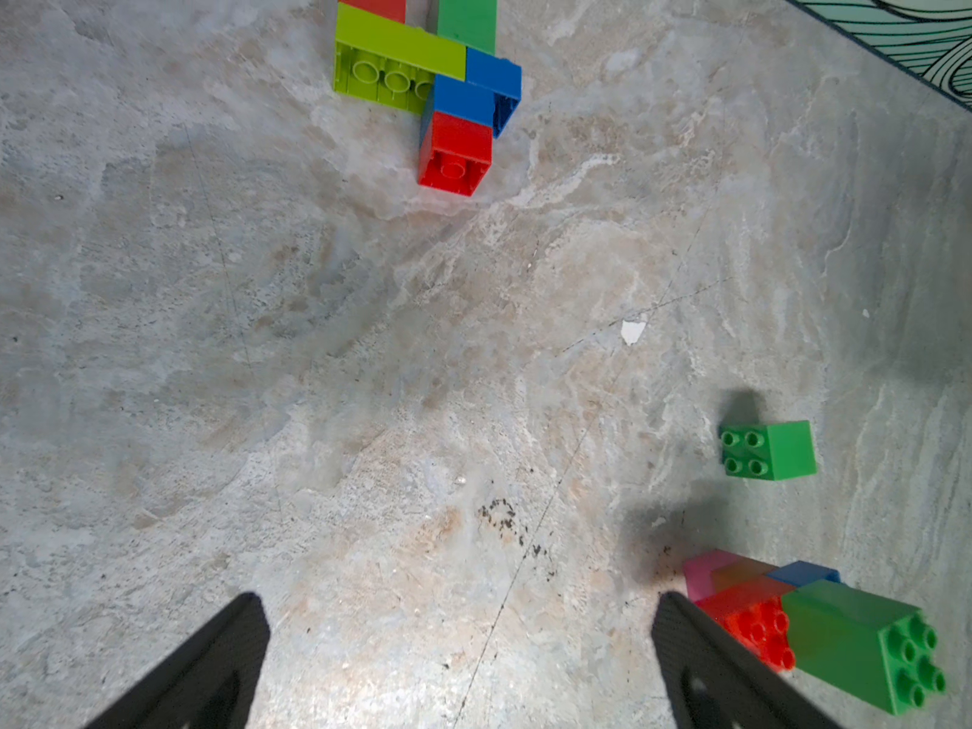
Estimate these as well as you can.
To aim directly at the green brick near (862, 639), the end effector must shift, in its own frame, down.
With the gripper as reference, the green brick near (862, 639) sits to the right.
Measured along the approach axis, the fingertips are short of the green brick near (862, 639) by 0.044 m.
